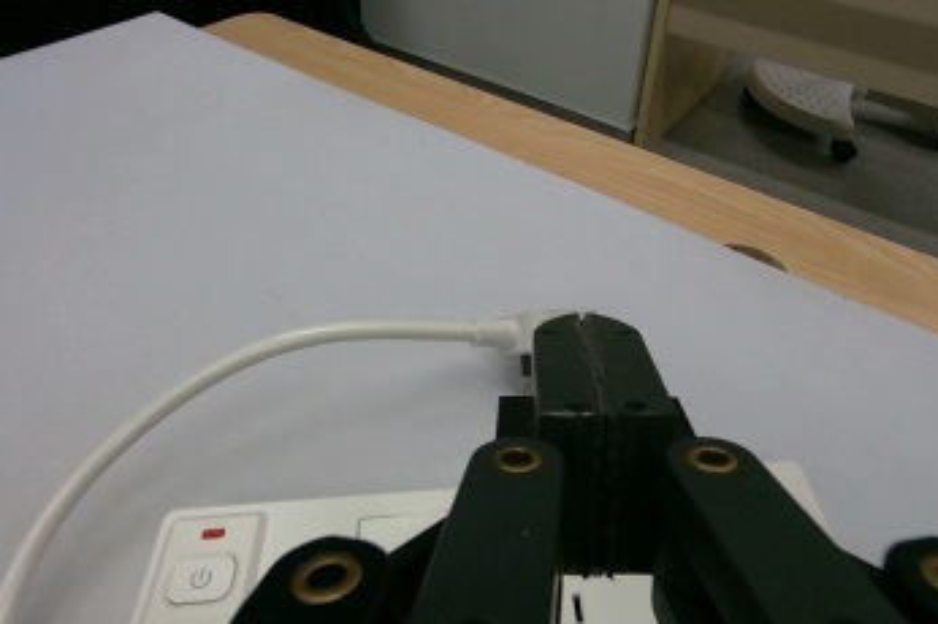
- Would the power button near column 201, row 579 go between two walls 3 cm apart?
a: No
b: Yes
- b: Yes
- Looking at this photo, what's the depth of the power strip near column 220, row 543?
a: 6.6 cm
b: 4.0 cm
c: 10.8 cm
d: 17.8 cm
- d: 17.8 cm
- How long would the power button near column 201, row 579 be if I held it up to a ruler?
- 1.7 cm
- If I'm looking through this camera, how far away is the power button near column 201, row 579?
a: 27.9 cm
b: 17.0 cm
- b: 17.0 cm
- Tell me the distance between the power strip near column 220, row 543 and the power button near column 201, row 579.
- 1.1 cm
